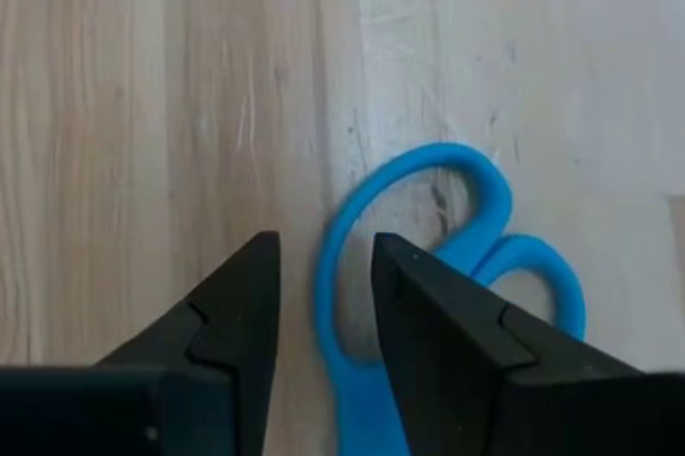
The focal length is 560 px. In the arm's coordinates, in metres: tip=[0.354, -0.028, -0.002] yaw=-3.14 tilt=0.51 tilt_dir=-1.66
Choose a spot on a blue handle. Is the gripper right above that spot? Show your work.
Blue handle: pixel (484, 253)
Going straight down, the gripper lands at: (325, 252)
Gap right in the image ~ 0.033 m
Gap up in the image ~ 0.000 m
Image right, in the arm's axes = (cos(yaw), sin(yaw)) = (cos(-3.14), sin(-3.14)) = (-1.000, -0.002)
Image up, in the arm's axes = (-sin(yaw), cos(yaw)) = (0.002, -1.000)
Move = gap right * image right + gap up * image up = 0.033 * (-1.000, -0.002) + 0.000 * (0.002, -1.000) = (-0.033, 0.000) m
Goal = tip + move = (0.354, -0.028) + (-0.033, 0.000) = (0.321, -0.028) m
Distance to move = sqrt((-0.033)**2 + 0.000**2) = 0.033 m
Lined up (within 0.02 m)? 0.033 >= 0.02, so no
